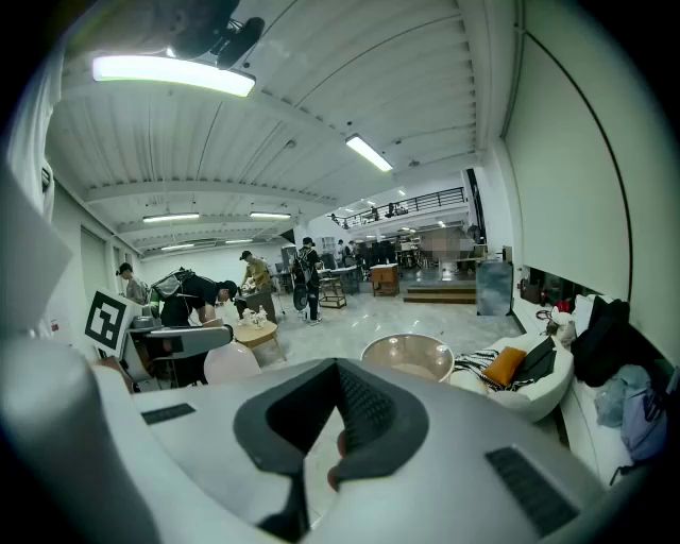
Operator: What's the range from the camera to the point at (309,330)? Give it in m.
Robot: Roughly 2.518 m.
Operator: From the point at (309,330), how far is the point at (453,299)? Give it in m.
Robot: Roughly 2.588 m.
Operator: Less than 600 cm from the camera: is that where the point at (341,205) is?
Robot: Yes.
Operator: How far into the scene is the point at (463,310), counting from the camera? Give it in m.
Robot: Roughly 2.186 m.
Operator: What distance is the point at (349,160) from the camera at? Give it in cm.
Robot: Roughly 246.8 cm.
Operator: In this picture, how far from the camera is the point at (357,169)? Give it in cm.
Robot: Roughly 281.3 cm.
